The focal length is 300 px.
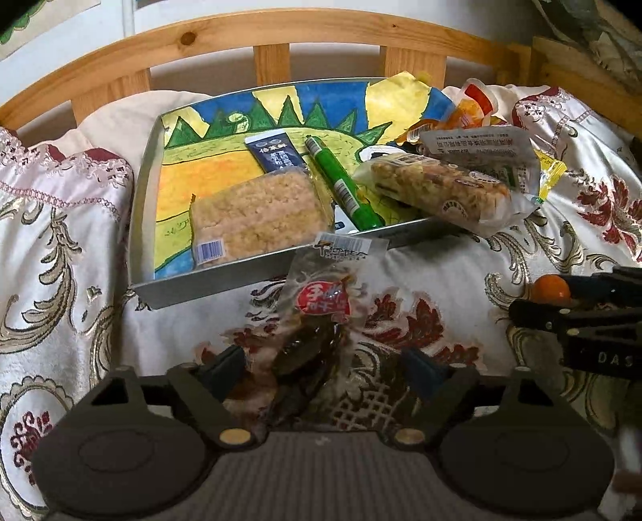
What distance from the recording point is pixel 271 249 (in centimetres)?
19.5

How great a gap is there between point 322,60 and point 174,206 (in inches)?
11.40

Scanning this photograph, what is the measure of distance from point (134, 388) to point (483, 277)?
221 millimetres

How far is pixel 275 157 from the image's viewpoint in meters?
0.269

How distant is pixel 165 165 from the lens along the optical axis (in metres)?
0.276

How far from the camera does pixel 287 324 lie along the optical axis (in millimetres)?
169

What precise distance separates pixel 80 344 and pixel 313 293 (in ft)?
0.500

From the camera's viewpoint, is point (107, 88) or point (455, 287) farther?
point (107, 88)

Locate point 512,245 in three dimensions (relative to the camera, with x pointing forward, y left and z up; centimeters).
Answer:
(21.7, -16.3, 2.8)

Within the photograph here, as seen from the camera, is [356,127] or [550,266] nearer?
[550,266]

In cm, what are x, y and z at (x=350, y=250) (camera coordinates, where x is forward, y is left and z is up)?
(17.9, -1.6, 1.7)

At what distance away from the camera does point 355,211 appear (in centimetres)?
22.6

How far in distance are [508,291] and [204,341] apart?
0.705 ft

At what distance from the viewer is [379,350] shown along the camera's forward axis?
6.37 inches

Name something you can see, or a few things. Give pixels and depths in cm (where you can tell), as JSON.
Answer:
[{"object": "metal tray", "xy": [225, 276], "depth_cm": 18.5}, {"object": "rice-cake pack", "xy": [257, 216], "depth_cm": 20.7}, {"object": "wooden headboard", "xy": [280, 31], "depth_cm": 28.4}, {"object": "nut bar", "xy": [437, 188], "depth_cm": 18.1}, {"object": "green tube", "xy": [341, 184], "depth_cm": 23.8}, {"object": "clear snack pack", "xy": [321, 304]}]

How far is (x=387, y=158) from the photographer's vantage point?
232 mm

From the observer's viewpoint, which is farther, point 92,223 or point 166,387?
point 92,223

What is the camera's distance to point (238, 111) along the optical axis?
0.310 meters
